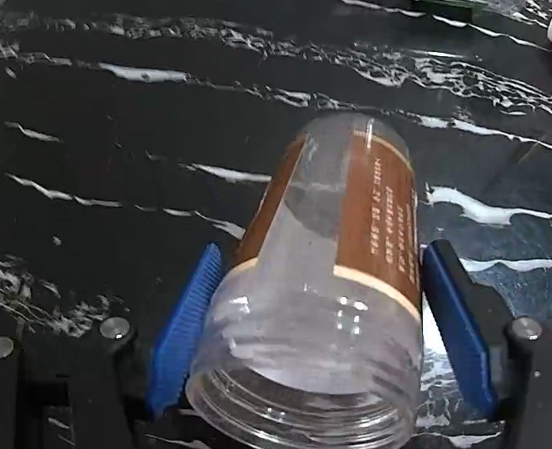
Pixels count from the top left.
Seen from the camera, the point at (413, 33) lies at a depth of 26 cm.
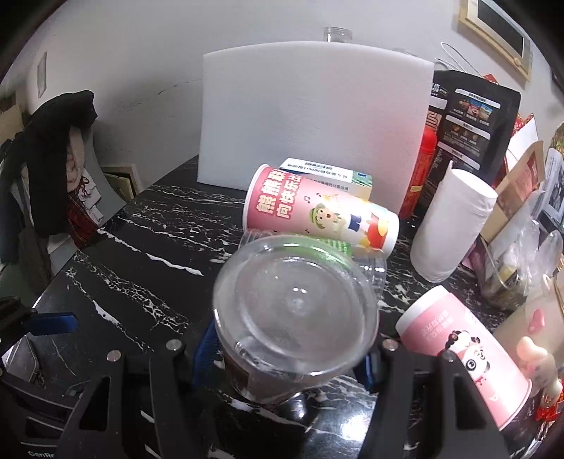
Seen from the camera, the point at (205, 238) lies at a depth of 27 cm.
